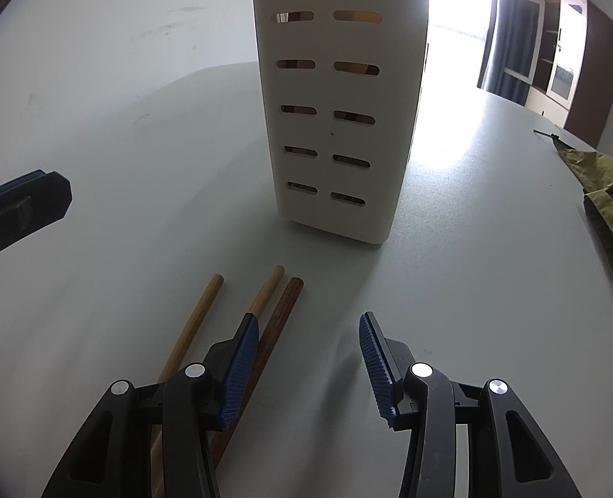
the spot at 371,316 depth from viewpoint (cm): 11.1
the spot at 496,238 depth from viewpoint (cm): 16.2
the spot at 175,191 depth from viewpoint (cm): 21.3
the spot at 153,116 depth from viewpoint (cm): 38.8
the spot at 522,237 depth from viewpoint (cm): 16.1
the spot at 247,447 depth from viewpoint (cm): 8.8
